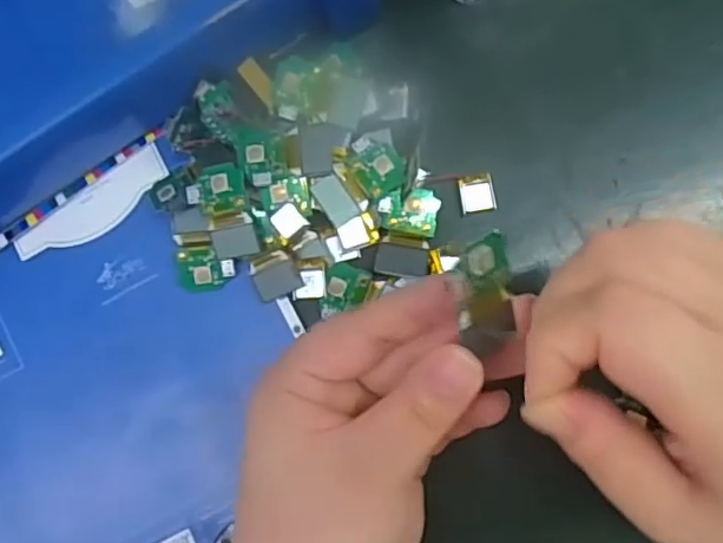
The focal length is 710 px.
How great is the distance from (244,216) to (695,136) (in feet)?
0.639

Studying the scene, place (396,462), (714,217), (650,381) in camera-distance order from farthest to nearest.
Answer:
1. (714,217)
2. (396,462)
3. (650,381)

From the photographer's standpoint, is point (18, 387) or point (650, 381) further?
point (18, 387)

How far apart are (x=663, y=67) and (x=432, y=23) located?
103 millimetres

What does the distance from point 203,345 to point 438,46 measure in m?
0.168

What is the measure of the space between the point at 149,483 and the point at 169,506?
0.013m

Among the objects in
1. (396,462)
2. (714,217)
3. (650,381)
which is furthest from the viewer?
(714,217)

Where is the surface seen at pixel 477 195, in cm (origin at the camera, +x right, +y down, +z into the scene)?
(5.0, -3.3, 30.2)

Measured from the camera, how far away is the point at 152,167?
0.314m

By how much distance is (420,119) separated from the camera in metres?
0.309

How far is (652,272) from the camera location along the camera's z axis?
188mm

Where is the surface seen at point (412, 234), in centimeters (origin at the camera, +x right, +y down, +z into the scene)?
(2.2, -1.6, 30.0)

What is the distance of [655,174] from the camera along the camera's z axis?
29.9cm

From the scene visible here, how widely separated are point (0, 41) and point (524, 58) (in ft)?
0.766

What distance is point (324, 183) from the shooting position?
29.6cm

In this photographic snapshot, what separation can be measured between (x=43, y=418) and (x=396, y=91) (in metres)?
0.212

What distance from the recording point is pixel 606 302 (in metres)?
0.182

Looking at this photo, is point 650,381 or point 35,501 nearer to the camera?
point 650,381

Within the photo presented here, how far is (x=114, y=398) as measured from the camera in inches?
12.30

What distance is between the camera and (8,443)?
0.315 metres

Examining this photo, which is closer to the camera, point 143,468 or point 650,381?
point 650,381

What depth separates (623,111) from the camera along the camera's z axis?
302 mm

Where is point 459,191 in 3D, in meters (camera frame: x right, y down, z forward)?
(0.042, -0.034, 0.302)
